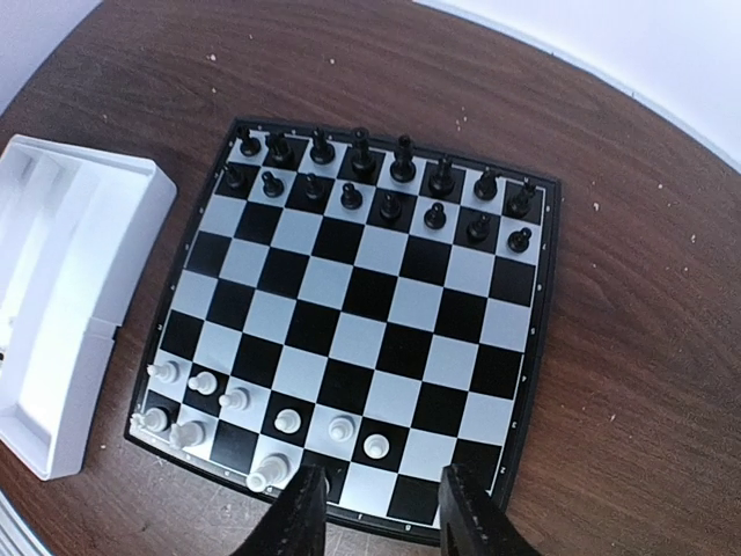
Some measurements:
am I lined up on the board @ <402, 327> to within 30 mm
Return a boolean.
false
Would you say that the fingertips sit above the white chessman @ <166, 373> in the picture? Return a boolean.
false
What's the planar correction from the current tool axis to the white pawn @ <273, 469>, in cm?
left 6.6 cm; down 11.4 cm
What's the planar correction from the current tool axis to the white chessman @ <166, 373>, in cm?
left 15.0 cm; down 7.4 cm
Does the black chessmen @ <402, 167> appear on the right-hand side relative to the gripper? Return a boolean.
true
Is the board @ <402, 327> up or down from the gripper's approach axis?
down
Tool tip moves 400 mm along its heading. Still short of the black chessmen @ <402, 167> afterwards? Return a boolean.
false
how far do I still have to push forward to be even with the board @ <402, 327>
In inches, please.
6.3 in
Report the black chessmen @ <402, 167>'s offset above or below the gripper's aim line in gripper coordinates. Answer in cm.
up 4.7 cm
